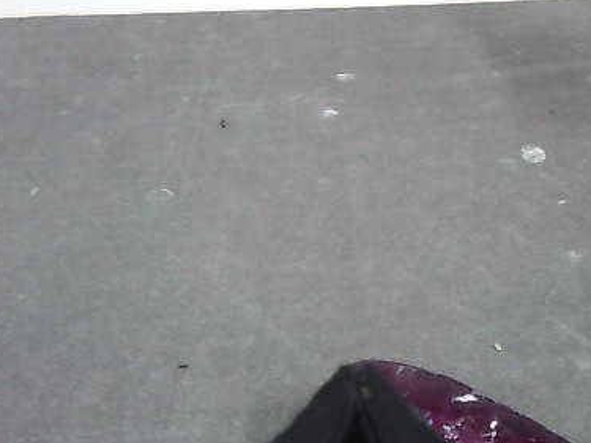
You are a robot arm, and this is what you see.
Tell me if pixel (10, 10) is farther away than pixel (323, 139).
Yes.
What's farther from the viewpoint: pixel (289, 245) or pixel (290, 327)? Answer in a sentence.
Comparing pixel (290, 327) and pixel (289, 245), the more distant object is pixel (289, 245).
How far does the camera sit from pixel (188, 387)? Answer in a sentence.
Looking through the camera, pixel (188, 387) is about 29.4 cm away.
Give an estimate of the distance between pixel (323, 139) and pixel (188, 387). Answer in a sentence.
As the crow flies, pixel (323, 139) to pixel (188, 387) is 23.2 cm.
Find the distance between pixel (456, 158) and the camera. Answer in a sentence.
The camera is separated from pixel (456, 158) by 44.6 cm.
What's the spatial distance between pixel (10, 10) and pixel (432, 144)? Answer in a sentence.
The direct distance between pixel (10, 10) and pixel (432, 144) works out to 48.2 cm.
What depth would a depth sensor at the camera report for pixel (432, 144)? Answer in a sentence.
Measured from the camera, pixel (432, 144) is 46.5 cm away.
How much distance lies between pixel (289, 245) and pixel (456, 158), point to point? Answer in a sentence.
The 3D distance between pixel (289, 245) and pixel (456, 158) comes to 13.6 cm.
